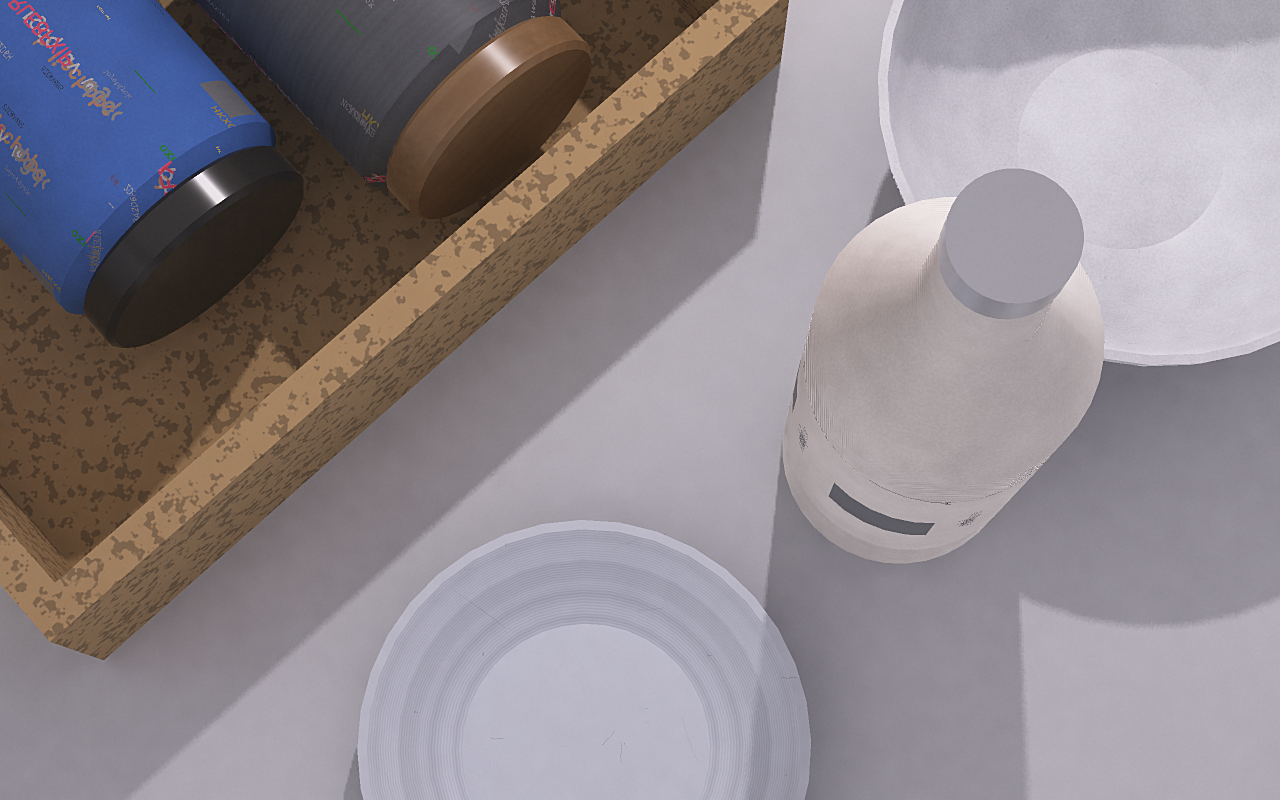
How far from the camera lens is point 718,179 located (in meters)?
0.880

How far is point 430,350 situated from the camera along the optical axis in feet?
2.773

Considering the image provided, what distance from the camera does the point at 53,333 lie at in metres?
0.871

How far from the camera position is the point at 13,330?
87.1 centimetres

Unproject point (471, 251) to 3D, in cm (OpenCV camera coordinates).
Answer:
(-5.1, -4.5, 80.0)

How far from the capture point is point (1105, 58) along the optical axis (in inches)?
34.71

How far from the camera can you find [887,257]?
65.4 centimetres

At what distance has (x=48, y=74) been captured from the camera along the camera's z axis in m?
0.796

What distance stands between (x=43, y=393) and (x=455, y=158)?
0.550ft

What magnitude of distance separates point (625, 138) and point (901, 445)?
18.5cm

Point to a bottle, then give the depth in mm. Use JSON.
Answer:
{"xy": [942, 367], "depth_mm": 633}

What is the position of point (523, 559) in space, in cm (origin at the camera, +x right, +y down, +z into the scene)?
(-3.7, 5.1, 84.1)

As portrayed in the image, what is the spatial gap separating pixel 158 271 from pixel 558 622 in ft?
0.564

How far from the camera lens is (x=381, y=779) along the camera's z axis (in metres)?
0.828

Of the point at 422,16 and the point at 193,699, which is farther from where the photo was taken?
the point at 193,699

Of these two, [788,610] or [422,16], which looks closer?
[422,16]

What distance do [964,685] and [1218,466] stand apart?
11.1 cm
